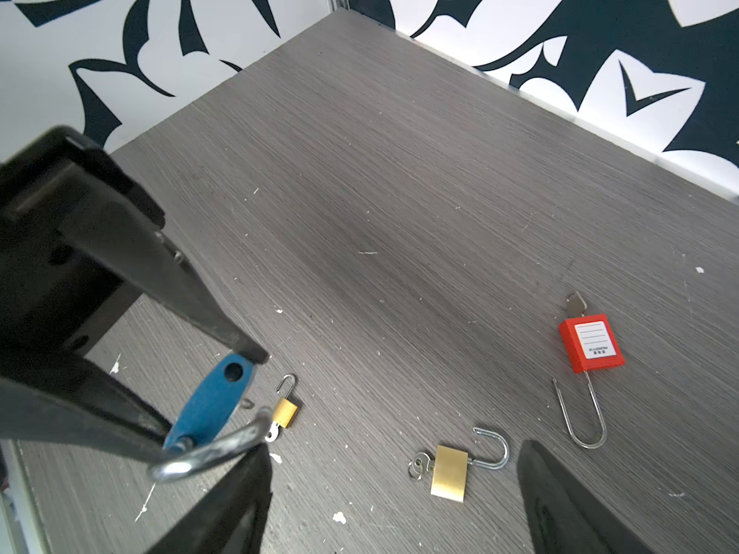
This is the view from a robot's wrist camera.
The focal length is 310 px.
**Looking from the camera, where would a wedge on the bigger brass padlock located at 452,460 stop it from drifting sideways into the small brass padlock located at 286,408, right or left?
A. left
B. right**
A. left

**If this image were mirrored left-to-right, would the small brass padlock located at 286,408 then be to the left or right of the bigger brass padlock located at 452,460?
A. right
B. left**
A. right

